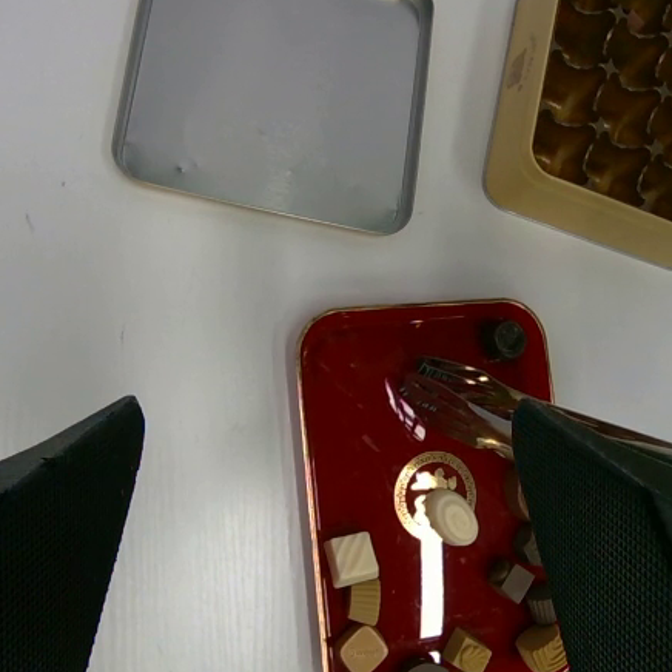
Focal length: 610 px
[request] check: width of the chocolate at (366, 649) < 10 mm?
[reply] no
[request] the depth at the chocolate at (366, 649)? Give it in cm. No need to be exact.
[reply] I'd say 35 cm.
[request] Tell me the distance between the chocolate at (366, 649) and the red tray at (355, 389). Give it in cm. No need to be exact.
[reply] approx 15 cm
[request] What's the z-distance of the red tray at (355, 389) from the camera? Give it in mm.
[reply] 374 mm or so.
